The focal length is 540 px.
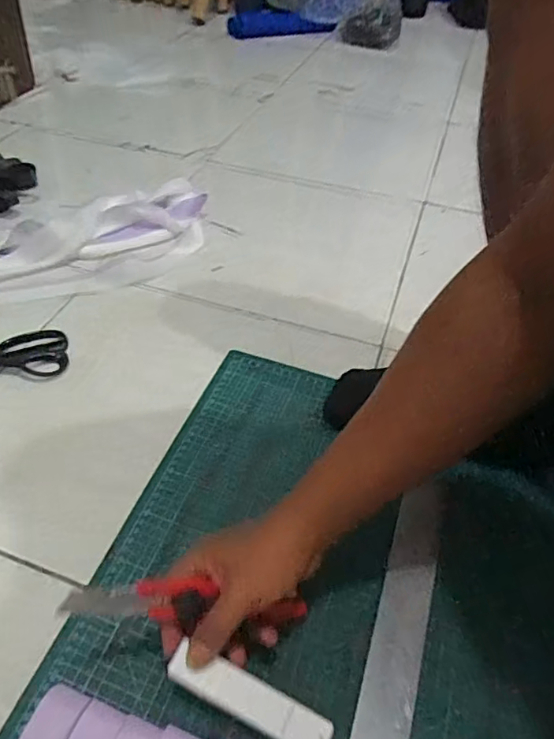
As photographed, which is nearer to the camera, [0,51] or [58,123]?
[0,51]

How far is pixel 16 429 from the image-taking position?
0.526 meters

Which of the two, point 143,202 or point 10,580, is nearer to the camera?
point 10,580

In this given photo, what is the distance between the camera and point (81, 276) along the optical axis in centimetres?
73.2

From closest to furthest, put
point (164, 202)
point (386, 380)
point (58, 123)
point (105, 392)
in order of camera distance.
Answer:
point (386, 380) < point (105, 392) < point (164, 202) < point (58, 123)

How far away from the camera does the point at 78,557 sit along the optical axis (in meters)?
0.447

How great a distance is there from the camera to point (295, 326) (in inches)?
27.39

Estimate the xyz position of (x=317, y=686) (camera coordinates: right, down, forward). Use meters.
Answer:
(0.029, 0.238, 0.393)

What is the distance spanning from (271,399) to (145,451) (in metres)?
0.150

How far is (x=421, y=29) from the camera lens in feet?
5.970

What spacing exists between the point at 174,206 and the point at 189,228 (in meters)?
0.050

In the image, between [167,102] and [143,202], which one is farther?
[167,102]

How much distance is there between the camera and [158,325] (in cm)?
67.6

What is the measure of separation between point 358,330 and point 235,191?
0.367 meters

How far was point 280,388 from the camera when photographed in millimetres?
609

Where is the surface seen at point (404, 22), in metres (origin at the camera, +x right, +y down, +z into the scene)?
(0.369, -1.021, 1.731)

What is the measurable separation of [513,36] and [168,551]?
0.485 meters

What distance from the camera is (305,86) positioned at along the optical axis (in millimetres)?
1412

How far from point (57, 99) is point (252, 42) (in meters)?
0.722

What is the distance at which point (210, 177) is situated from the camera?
93.3cm

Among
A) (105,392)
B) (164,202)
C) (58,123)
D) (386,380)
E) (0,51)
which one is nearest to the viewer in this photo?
(386,380)

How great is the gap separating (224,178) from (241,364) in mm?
455

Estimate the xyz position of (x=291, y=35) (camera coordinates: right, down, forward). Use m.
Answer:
(0.034, -0.995, 1.715)
